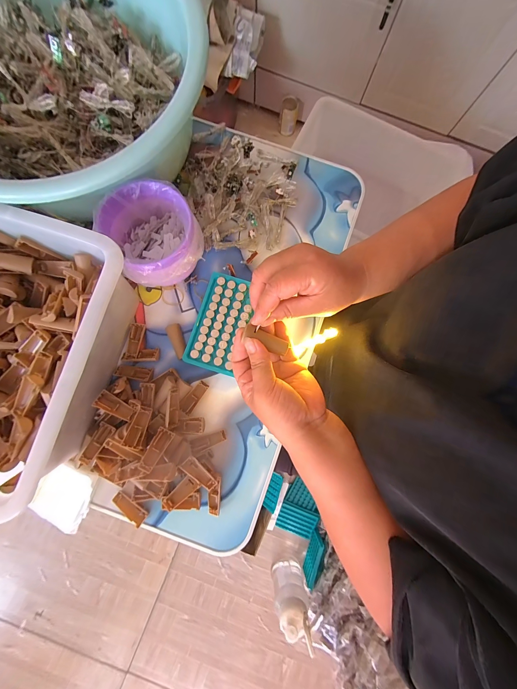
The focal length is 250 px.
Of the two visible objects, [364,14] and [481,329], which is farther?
[364,14]

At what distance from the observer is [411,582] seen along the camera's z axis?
0.195 metres

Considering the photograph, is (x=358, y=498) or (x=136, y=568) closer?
(x=358, y=498)

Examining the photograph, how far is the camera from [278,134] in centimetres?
97.2

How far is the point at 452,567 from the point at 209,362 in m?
0.291

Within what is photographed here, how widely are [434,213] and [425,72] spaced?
0.860 metres

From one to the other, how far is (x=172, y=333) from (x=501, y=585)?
363mm

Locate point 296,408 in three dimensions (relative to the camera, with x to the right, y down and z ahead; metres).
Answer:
(0.036, 0.061, 0.240)

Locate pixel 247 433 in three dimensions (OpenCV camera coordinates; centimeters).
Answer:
(-1.6, 12.3, 35.1)

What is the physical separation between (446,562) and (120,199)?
0.450 meters

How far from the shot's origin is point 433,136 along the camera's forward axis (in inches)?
33.22

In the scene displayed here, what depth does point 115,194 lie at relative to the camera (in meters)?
0.295

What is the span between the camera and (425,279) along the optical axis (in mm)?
236

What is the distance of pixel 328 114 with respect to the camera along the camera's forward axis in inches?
23.52

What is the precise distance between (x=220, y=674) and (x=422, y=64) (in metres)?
1.881

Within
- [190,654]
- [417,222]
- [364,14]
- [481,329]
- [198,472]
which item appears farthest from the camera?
[190,654]

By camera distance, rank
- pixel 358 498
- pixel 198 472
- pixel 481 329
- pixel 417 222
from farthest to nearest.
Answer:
pixel 198 472, pixel 417 222, pixel 358 498, pixel 481 329

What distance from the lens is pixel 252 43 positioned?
2.258 feet

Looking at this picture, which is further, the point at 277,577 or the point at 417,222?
the point at 277,577

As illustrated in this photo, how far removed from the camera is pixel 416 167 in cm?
62.0

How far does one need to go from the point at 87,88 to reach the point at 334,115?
526 millimetres

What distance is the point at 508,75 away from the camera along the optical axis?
2.295 feet

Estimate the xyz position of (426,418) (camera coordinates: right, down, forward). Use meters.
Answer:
(0.126, 0.056, 0.190)
